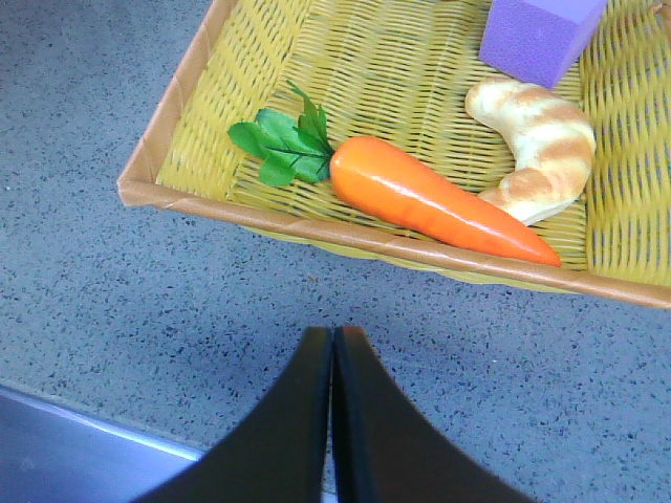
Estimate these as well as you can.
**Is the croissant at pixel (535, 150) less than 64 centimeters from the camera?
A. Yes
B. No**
A

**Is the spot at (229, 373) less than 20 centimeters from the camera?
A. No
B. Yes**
A

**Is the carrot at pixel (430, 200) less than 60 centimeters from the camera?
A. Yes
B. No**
A

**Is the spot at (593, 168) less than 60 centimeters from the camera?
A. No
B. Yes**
B

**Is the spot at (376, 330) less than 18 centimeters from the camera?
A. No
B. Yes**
A

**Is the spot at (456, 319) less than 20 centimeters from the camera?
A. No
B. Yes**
A

